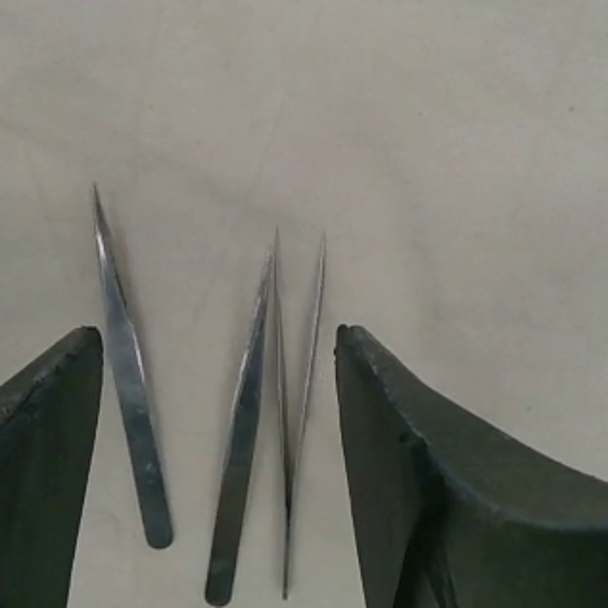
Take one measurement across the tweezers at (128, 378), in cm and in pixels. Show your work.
Physical span ≈ 12.8 cm
Edge pixels: (92, 196), (162, 546)
Apparent span = √((162 − 92)² + (546 − 196)²) = 357 px
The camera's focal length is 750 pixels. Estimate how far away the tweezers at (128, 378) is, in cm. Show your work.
Depth = focal length × physical span ÷ apparent span = 750 × 12.8 ÷ 357 = 26.9 cm
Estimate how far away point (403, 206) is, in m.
0.257
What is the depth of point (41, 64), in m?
0.256
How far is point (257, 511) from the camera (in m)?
0.268
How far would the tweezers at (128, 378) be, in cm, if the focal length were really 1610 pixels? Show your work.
Depth = focal length × physical span ÷ apparent span = 1610 × 12.8 ÷ 357 = 57.7 cm
